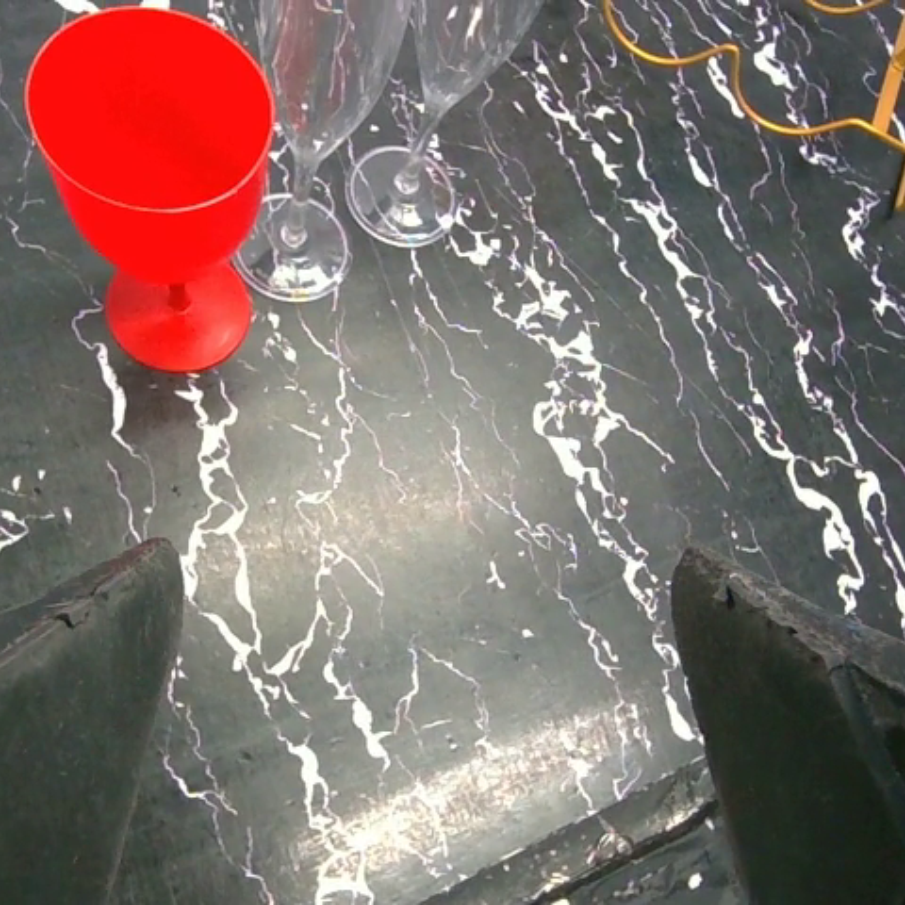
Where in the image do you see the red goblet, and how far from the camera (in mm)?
(x=153, y=151), 342 millimeters
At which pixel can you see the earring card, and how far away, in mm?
not found
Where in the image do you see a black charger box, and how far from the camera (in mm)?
no black charger box in view
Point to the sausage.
not visible
